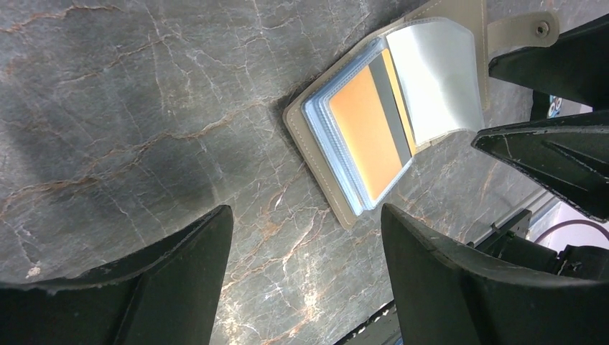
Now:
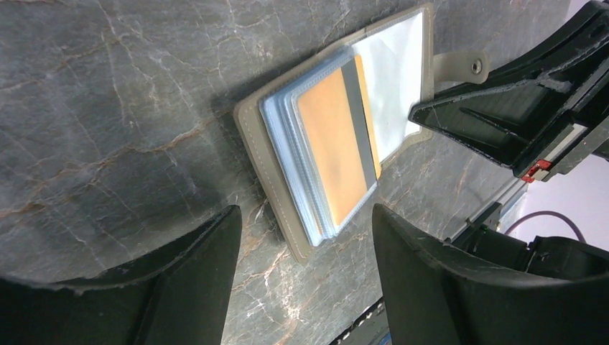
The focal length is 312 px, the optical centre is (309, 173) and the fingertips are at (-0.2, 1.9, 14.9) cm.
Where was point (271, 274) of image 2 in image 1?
[289, 260]
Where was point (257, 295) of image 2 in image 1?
[275, 278]
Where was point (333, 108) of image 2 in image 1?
[364, 103]
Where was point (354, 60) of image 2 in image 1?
[381, 56]
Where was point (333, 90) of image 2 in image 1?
[362, 87]
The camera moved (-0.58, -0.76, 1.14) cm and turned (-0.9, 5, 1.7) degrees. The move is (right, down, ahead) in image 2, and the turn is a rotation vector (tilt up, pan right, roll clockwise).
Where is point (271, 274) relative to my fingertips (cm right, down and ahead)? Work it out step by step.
Match in image 1: (289, 260)
Lens distortion: small
Without the rotation = (289, 260) rotated by (0.9, -5, -1.7) degrees = (264, 256)
Disparity in y = 256 − 274 = -18 px
Pixels from centre = 256 − 173 = 83 px
Depth = (focal length × move down − pixels from centre × move ahead) / disparity = (312 × (-0.76) − 83 × 1.14) / (-18) = (-237.12 − 94.62) / (-18) = -331.74 / (-18) = 18.4 cm
Right of the camera = (x − centre x) × depth / focal length = (271 − 309) × 18.4 / 312 = -2.2 cm
Down from the camera = (y − centre y) × depth / focal length = (274 − 173) × 18.4 / 312 = 6.0 cm
Offset = (right, down, depth) − fingertips = (-2.2, 6.0, 18.4) − (-0.2, 1.9, 14.9) = (-2.0, 4.1, 3.5) cm
Between the fingers? no
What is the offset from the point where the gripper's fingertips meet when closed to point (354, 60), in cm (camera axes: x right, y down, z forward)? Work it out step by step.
Match in image 1: (381, 56)
Lens distortion: small
Without the rotation = (381, 56) rotated by (0.9, -5, -1.7) degrees = (350, 51)
Disparity in y = 51 − 60 = -9 px, too small to triangulate
Depth by eye ≈ 16.5 cm
Right of the camera = (x − centre x) × depth / focal length = (354 − 309) × 16.5 / 312 = 2.4 cm
Down from the camera = (y − centre y) × depth / focal length = (60 − 173) × 16.5 / 312 = -6.0 cm
Offset = (right, down, depth) − fingertips = (2.4, -6.0, 16.5) − (-0.2, 1.9, 14.9) = (2.6, -7.9, 1.6) cm
Between the fingers? no
